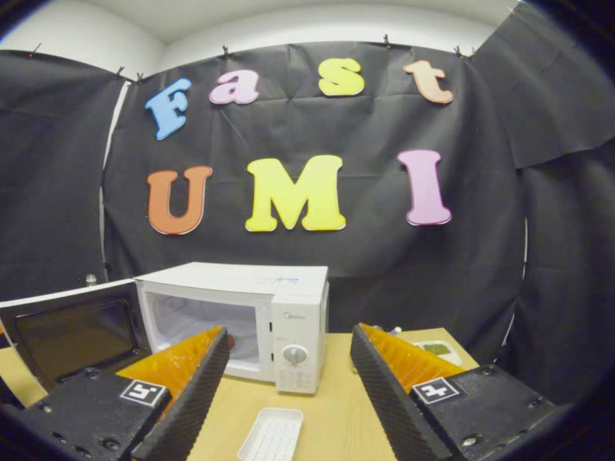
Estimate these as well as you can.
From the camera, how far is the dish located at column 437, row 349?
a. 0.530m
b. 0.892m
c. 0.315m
a.
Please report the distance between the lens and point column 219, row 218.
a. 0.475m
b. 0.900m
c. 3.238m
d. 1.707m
b.
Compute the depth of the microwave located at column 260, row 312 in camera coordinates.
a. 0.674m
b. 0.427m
b.
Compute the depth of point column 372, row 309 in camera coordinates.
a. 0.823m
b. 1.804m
a.
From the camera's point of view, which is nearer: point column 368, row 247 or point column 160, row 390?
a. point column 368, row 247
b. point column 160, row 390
b.
